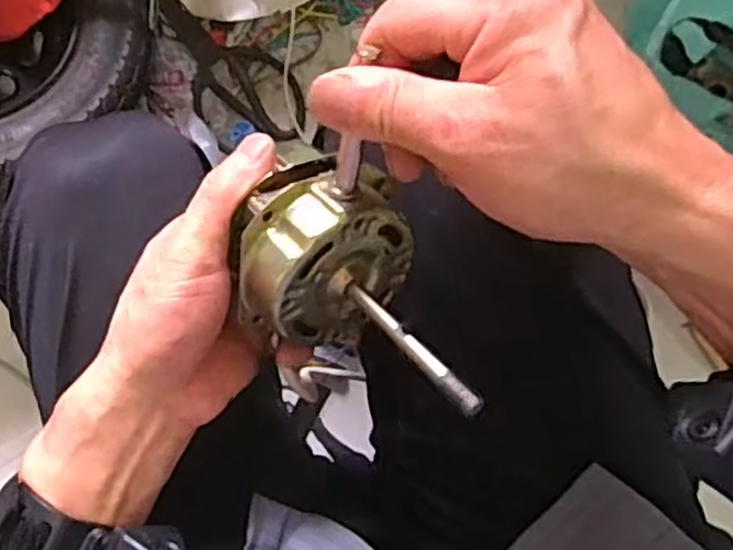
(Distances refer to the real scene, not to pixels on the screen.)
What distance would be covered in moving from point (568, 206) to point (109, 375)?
19.2cm

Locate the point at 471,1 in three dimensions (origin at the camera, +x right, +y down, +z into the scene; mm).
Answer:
(31, -89, 255)

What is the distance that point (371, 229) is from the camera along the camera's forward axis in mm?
315

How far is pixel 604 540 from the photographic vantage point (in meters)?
0.378

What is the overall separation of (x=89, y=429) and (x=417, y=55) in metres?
0.204

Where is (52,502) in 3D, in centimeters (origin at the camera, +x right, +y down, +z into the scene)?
(-13.8, 10.0, 30.3)

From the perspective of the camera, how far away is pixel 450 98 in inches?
10.01

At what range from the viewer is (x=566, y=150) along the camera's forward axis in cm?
24.5

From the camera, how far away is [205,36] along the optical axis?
2.523 ft

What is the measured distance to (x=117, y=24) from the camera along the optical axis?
2.160 ft

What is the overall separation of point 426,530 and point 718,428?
17.8cm

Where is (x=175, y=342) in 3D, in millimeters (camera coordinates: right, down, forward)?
(-82, 29, 303)

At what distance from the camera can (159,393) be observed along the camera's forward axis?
312mm

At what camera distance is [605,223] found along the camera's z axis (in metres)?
0.256

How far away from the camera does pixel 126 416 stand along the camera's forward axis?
0.311 m
